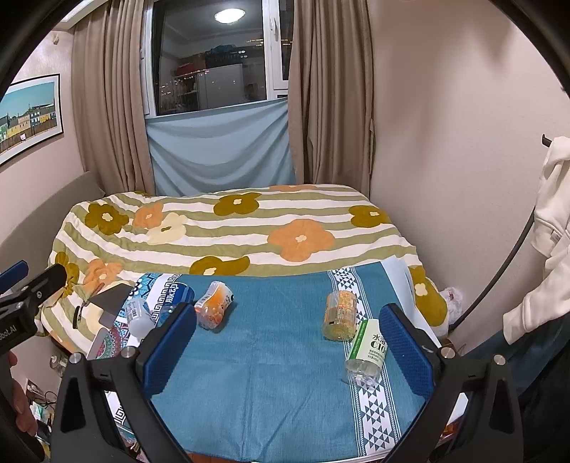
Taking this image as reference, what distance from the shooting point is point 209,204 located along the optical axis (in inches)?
46.45

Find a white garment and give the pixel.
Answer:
(556, 199)

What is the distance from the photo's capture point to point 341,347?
355 millimetres

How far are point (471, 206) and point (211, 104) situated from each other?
5.346 ft

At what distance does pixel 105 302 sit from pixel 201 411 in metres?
0.58

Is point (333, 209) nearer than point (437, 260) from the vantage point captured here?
No

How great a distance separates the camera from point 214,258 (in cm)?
84.8

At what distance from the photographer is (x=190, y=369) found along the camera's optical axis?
1.055ft

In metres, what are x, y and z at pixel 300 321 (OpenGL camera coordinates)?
(0.029, -0.153, -0.409)

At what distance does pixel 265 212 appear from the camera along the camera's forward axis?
110.0 cm

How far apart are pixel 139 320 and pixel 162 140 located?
1463 millimetres

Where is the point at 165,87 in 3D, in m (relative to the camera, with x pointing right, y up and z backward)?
(-0.885, 1.147, -1.122)

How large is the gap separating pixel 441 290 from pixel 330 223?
2.027 ft

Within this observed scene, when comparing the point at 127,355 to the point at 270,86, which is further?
the point at 270,86

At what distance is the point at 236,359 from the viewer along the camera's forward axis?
13.51 inches

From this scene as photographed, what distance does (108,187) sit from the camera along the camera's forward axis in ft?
4.08

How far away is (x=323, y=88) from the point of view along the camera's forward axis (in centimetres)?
110.2

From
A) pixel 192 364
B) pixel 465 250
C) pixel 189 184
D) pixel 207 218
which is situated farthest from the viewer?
pixel 189 184
